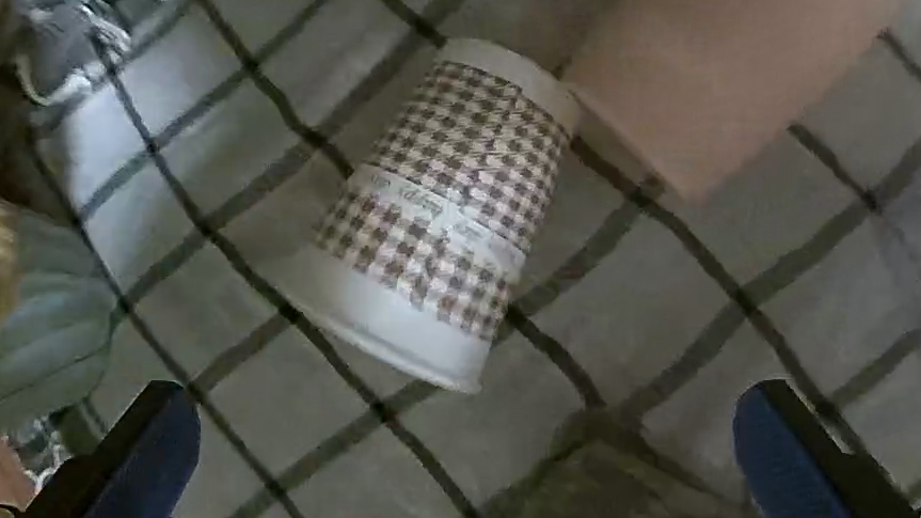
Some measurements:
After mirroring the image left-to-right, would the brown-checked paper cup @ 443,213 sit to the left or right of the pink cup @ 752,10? Right.
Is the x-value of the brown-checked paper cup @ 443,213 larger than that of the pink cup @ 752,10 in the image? No.
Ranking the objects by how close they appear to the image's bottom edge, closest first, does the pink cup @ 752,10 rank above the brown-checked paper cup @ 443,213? No.
